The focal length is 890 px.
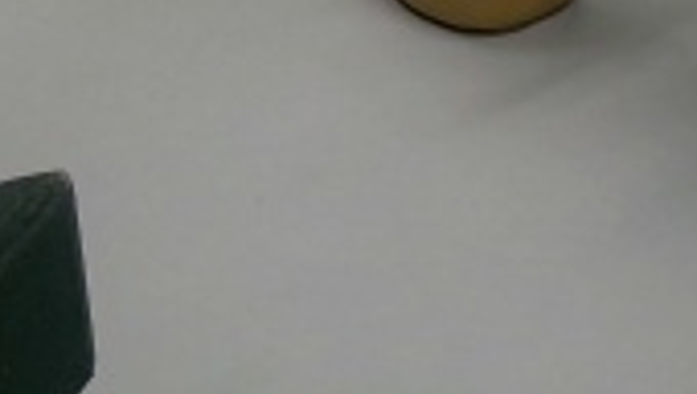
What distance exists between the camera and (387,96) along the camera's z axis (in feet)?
0.94

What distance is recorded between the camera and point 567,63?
0.31 m

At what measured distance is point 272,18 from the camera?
1.049ft

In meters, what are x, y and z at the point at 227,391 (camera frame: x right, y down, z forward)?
(-0.025, 0.041, 0.195)

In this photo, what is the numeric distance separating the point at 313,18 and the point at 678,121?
13.3 cm

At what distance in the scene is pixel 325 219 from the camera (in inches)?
9.40

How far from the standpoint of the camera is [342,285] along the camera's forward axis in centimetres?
22.1

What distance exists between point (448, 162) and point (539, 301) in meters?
0.06

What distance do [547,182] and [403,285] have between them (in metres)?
0.06

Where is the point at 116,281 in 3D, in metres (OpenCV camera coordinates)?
(-0.054, 0.020, 0.217)

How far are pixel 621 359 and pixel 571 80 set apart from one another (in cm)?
12.3

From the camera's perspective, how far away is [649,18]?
343 millimetres

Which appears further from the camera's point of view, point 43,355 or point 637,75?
point 637,75

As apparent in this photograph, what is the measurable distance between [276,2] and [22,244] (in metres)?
0.26

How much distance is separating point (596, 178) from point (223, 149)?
4.32 inches

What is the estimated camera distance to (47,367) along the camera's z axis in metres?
0.08

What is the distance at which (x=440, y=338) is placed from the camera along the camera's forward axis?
210 millimetres

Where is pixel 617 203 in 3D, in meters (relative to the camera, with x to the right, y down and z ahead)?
(0.079, 0.002, 0.253)

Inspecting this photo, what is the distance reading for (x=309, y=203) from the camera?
0.801 feet
